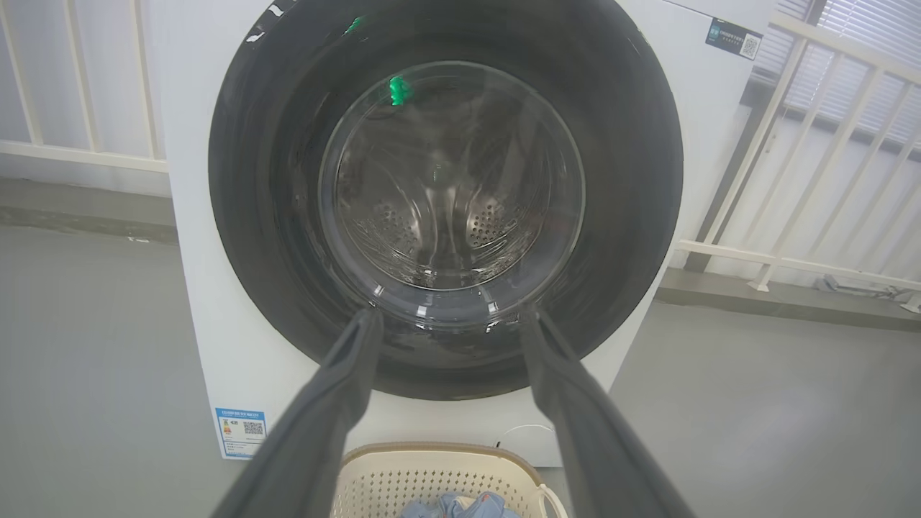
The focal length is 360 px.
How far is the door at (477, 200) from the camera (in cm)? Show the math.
Physical size ≈ 48.0 cm
Opposite edges: (211, 200), (680, 200)
Size in the image = 680 − 211 = 469 px
Distance from the camera = focal length × physical size ÷ size in the image = 360 × 48.0 ÷ 469 = 36.8 cm
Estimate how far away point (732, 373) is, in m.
1.072
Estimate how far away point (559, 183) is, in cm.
40.7
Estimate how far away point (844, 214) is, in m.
1.454
